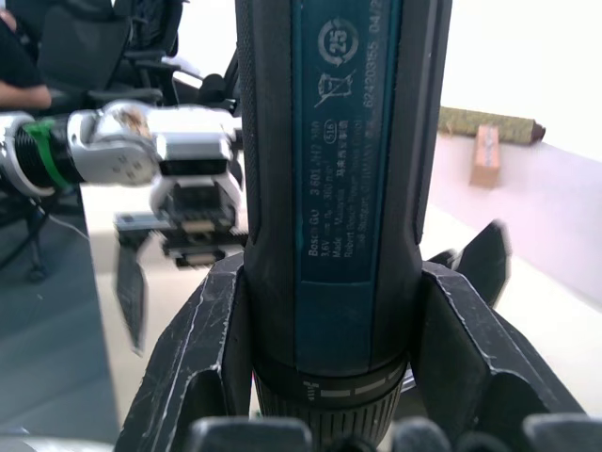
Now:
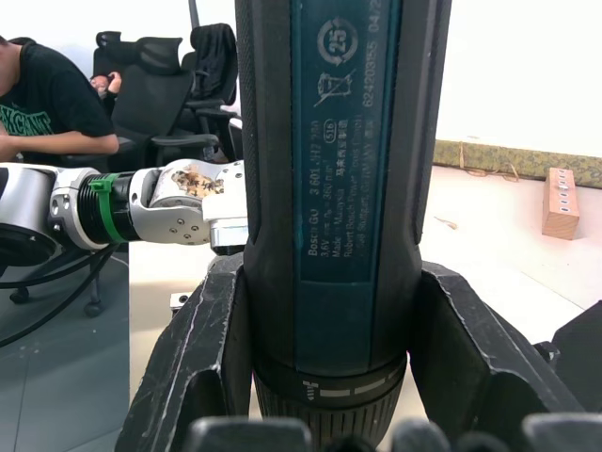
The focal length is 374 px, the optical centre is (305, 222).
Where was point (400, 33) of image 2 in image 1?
on the gripper
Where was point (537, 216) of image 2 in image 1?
[466, 168]
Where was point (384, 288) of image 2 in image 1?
on the gripper
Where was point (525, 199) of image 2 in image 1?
[457, 153]
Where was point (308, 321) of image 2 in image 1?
on the gripper
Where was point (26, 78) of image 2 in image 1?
out of view
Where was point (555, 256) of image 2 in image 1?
[478, 203]
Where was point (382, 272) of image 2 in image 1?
on the gripper
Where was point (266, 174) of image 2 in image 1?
on the gripper
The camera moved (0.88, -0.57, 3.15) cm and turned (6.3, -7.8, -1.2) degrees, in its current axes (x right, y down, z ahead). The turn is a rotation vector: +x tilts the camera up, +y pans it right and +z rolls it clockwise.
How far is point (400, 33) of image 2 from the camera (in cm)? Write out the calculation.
In image 1: it moves with the camera, so can't triangulate
Estimated depth ≈ 5.7 cm
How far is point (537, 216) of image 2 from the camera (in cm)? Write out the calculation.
In image 1: (466, 168)
Lens distortion: small
Without the rotation = (466, 168) rotated by (-6.3, 7.8, 1.2) degrees = (529, 211)
Shift in x = 529 − 537 = -8 px, too small to triangulate
Estimated depth ≈ 48.6 cm
